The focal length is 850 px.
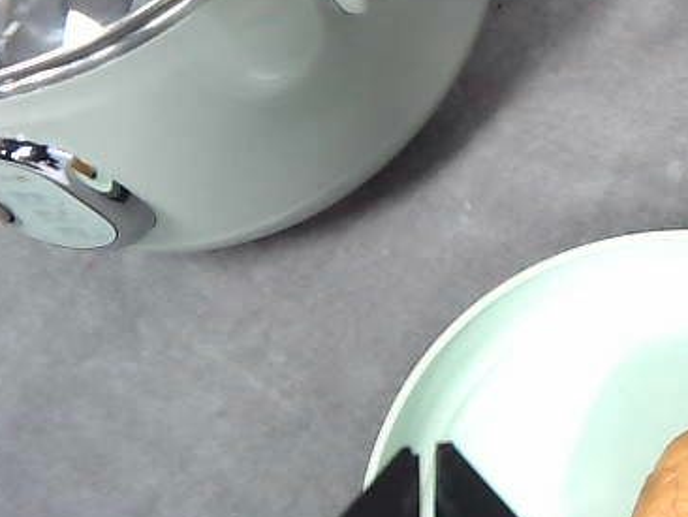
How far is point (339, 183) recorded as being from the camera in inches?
12.25

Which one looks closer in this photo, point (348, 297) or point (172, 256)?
point (348, 297)

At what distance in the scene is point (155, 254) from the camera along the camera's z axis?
375 mm

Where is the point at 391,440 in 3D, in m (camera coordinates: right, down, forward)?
(0.016, 0.060, 0.280)

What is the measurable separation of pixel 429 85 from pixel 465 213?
0.053 m

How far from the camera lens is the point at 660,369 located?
276mm

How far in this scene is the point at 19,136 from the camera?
0.263 m

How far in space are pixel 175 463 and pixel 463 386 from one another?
0.396 feet

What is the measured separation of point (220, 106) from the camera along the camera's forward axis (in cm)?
25.8

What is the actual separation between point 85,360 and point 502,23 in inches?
8.84

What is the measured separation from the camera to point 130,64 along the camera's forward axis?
0.238 meters

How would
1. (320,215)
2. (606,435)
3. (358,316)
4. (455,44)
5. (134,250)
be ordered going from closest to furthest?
(606,435) < (455,44) < (358,316) < (320,215) < (134,250)

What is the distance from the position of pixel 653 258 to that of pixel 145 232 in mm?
176

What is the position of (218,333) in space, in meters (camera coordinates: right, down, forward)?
(-0.050, 0.031, 0.350)

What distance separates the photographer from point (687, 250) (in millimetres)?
269

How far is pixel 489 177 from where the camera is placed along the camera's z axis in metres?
0.329

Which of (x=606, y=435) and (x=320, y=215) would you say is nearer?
(x=606, y=435)

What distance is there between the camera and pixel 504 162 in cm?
32.9

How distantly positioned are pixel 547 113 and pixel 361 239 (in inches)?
3.50

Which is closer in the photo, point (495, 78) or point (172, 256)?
point (495, 78)

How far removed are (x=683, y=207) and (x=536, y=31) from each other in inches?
3.88

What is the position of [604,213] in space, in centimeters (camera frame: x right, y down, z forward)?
(9.6, -1.7, 30.7)

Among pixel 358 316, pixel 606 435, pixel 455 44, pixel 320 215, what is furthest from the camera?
pixel 320 215
